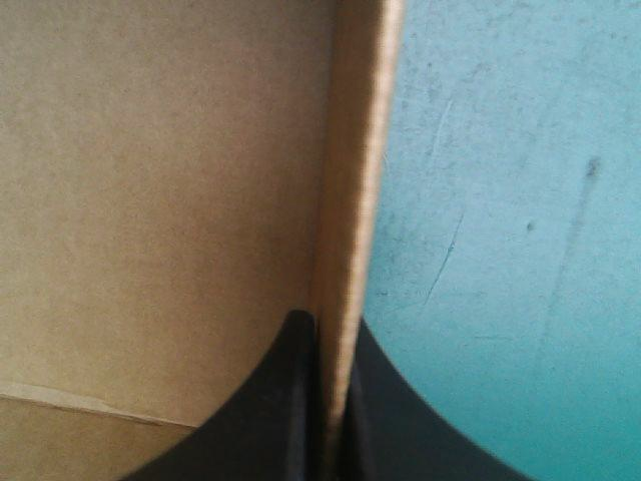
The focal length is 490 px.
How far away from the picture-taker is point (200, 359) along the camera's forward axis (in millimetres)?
201

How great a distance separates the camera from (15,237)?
194 millimetres

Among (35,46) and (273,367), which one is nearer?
(273,367)

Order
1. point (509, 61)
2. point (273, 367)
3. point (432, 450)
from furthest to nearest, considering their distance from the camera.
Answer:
point (509, 61)
point (273, 367)
point (432, 450)

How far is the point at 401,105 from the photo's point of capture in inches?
8.65

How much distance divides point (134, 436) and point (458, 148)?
182 millimetres

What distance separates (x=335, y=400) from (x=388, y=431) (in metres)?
0.018

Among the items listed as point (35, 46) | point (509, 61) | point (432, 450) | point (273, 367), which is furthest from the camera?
point (509, 61)

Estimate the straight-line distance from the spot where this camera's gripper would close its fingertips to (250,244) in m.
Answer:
0.077

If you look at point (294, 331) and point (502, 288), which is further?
point (502, 288)

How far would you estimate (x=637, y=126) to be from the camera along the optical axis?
224mm

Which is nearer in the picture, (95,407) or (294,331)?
(294,331)

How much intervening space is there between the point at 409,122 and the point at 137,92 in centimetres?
11.3

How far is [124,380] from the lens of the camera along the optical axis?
0.205 m

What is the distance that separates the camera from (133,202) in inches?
7.41

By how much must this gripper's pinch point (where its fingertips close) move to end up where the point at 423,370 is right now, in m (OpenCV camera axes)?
(0.047, 0.039, 0.110)

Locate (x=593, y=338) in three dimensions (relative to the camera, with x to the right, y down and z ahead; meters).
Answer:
(0.128, 0.057, 0.233)

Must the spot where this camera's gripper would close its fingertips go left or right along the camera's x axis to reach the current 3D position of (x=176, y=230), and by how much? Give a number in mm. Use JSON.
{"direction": "left", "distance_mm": 56}

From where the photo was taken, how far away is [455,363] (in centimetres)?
23.2

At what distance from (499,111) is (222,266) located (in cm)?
13.8

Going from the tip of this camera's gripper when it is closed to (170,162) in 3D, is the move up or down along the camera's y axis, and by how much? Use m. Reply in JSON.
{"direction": "up", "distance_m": 0.052}

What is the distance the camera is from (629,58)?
0.221m

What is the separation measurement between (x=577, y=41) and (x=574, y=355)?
0.468 feet

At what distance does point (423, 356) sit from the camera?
231 millimetres

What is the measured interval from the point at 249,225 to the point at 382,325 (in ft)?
0.273

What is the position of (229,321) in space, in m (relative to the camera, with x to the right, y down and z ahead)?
(-0.036, 0.041, 0.197)

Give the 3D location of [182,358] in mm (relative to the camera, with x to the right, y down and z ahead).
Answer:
(-55, 57, 202)
